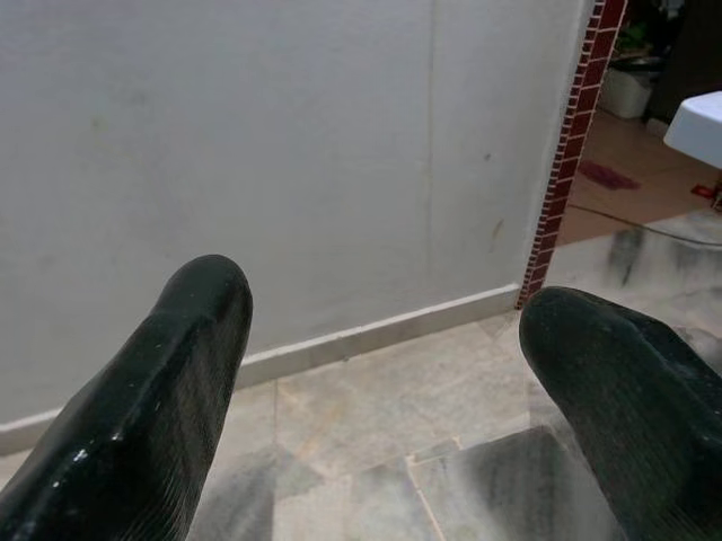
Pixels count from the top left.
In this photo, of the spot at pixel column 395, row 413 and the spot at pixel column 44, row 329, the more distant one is the spot at pixel column 395, row 413.
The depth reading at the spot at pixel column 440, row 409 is 102.7 centimetres.
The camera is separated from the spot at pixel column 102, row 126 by 67.3 centimetres.
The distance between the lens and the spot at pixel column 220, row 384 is 8.3 centimetres.
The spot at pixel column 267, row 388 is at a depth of 109.1 centimetres.
